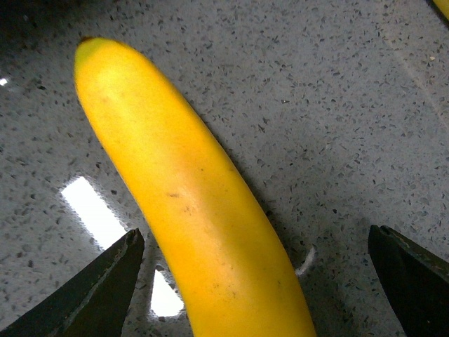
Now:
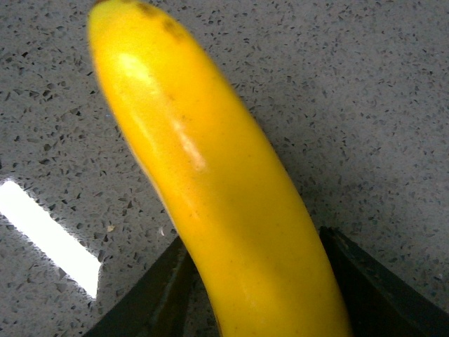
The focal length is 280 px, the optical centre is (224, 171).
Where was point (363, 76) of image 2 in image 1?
out of view
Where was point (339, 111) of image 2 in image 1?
out of view
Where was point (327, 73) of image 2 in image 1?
out of view
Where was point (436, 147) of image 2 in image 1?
out of view
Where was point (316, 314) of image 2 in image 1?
out of view
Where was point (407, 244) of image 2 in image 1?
out of view
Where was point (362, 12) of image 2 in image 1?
out of view
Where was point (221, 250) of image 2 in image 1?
out of view
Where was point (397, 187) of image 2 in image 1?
out of view
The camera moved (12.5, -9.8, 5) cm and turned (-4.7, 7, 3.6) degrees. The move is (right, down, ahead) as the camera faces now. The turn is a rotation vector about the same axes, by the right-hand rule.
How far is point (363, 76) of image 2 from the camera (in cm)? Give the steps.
In image 1: out of view, so can't triangulate
Depth by eye ≈ 12.3 cm
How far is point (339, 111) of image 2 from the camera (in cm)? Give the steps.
In image 1: out of view, so can't triangulate
Depth by eye ≈ 11.8 cm
